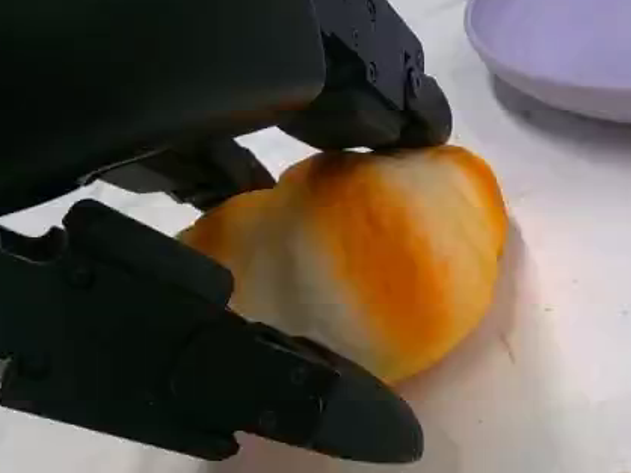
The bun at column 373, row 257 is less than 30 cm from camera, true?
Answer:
yes
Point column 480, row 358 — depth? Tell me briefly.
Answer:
Looks like 14.1 cm.
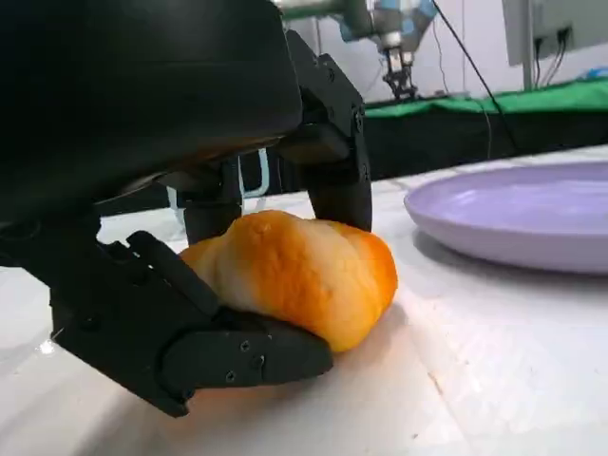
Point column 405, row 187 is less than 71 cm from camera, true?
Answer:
yes
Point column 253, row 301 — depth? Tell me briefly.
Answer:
Looks like 10.7 cm.
